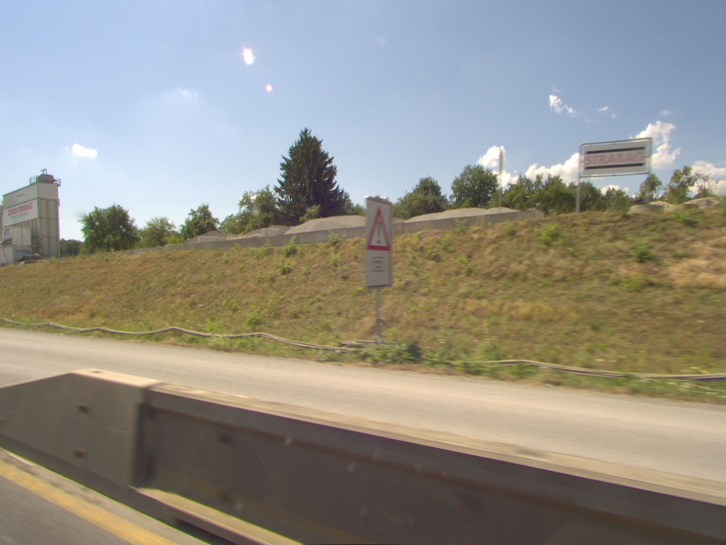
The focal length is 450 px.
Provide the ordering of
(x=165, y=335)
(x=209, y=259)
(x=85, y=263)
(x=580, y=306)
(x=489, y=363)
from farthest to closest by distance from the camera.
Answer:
(x=85, y=263) > (x=209, y=259) > (x=165, y=335) > (x=580, y=306) > (x=489, y=363)

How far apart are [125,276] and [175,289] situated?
5584 mm

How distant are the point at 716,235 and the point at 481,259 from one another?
246 inches

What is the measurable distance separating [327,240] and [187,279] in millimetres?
6944

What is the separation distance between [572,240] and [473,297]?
3710 mm

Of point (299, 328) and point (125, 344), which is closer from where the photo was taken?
point (125, 344)

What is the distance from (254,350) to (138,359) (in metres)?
2.73

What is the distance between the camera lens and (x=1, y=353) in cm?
1002

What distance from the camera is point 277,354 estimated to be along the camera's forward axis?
1047 centimetres

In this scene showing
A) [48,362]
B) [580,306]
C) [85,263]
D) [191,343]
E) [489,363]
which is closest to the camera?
[489,363]

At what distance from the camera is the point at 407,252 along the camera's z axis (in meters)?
16.4

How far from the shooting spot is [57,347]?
11.0m

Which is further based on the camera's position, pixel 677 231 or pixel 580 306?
pixel 677 231

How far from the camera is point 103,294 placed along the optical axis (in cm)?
2232

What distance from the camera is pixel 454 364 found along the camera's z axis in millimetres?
8743

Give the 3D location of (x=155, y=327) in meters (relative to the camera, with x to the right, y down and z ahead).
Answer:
(-7.73, 1.98, 16.42)

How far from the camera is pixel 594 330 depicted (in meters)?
10.2

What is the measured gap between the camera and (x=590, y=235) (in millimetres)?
13811

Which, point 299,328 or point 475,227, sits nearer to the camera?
point 299,328

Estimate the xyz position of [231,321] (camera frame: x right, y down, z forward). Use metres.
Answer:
(-4.68, 1.67, 15.66)

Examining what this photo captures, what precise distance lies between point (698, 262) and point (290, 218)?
71.3 m

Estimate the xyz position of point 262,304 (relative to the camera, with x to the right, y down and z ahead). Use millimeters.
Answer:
(-3674, 1141, 16285)

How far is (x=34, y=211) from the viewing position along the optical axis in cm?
7523
